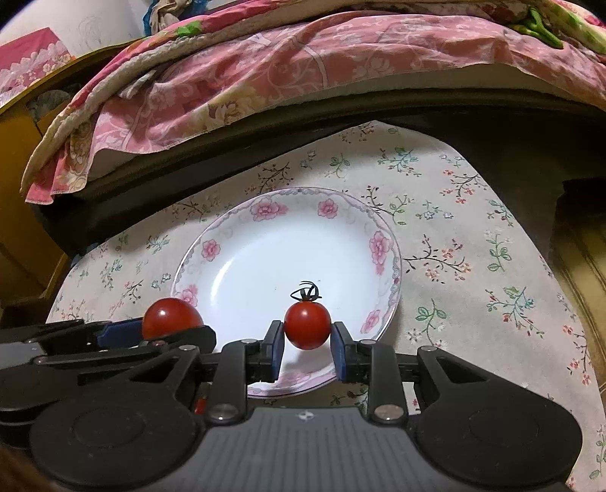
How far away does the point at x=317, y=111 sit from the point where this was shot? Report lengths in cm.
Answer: 29.4 centimeters
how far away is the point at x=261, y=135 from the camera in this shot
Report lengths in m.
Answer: 0.303 meters
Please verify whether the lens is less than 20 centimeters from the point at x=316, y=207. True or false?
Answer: false
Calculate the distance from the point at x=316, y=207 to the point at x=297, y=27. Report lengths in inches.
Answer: 9.2 inches
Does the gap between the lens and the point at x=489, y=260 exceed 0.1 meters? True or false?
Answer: true
